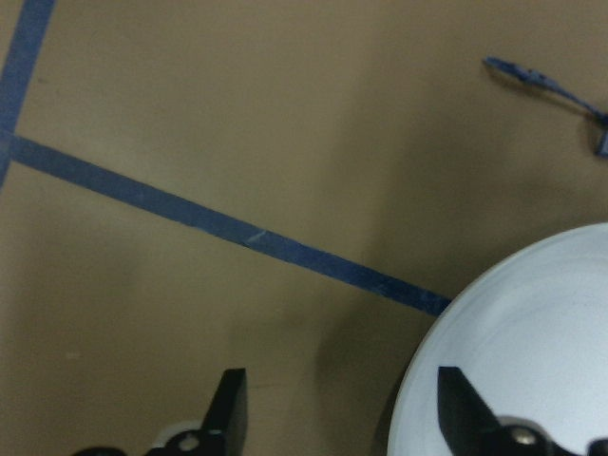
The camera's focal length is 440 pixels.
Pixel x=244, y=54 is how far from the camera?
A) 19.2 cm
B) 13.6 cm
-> A)
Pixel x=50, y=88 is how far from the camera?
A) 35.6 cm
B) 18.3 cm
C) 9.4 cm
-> B)
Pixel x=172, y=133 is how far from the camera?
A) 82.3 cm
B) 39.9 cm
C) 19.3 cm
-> C)
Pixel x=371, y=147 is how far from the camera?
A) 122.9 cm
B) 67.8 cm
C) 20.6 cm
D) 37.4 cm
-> C)
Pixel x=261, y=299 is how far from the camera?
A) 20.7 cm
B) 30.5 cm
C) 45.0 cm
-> A)
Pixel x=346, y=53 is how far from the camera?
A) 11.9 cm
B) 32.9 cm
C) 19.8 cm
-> C)
